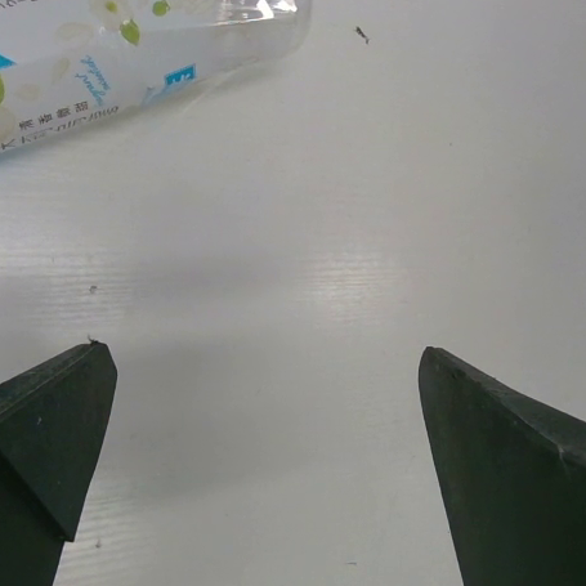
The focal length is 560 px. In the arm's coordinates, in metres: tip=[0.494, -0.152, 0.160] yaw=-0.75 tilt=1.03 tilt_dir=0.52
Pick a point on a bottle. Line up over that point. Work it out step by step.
Bottle: at (14, 58)
Spot straight below the gripper: (146, 344)
Gap right in the picture ~ -0.065 m
Gap up in the picture ~ 0.108 m
Picture right, in the arm's axes = (cos(yaw), sin(yaw)) = (cos(-0.75), sin(-0.75)) = (0.732, -0.682)
Picture up, in the arm's axes = (-sin(yaw), cos(yaw)) = (0.682, 0.732)
Move = gap right * picture right + gap up * picture up = -0.065 * (0.732, -0.682) + 0.108 * (0.682, 0.732) = (0.026, 0.123) m
Goal = tip + move = (0.494, -0.152) + (0.026, 0.123) = (0.520, -0.029) m
Length of the move = sqrt(0.026**2 + 0.123**2) = 0.126 m
Already lined up (within 0.02 m)? 0.126 >= 0.02, so no
